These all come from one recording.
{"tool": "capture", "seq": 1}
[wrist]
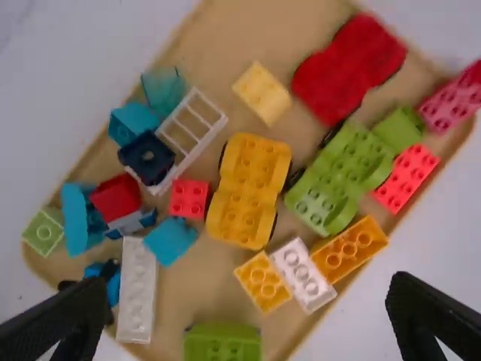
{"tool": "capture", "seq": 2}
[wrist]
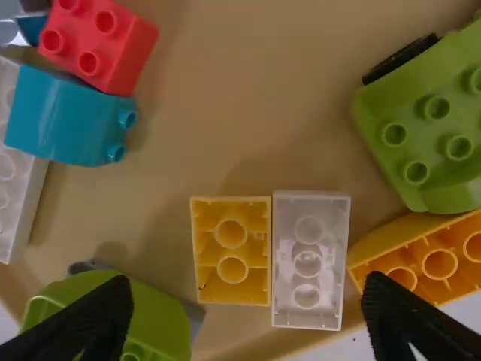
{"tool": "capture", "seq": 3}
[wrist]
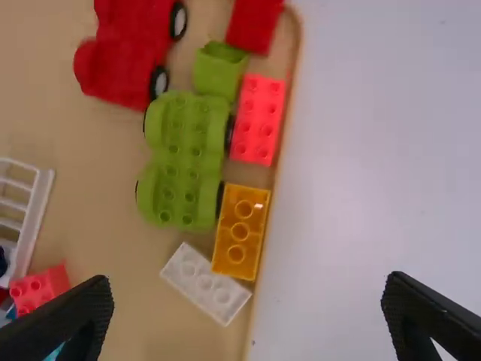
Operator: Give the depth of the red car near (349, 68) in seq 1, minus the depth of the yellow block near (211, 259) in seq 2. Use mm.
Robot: 121mm
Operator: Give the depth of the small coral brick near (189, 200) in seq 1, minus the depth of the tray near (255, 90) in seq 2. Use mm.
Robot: 131mm
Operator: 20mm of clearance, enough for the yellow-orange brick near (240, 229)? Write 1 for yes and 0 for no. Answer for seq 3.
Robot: 0
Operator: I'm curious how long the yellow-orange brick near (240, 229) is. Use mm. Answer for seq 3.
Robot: 64mm
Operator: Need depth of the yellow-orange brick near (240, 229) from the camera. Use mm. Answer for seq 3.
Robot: 204mm
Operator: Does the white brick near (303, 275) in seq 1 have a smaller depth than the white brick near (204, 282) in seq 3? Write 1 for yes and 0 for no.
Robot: 0
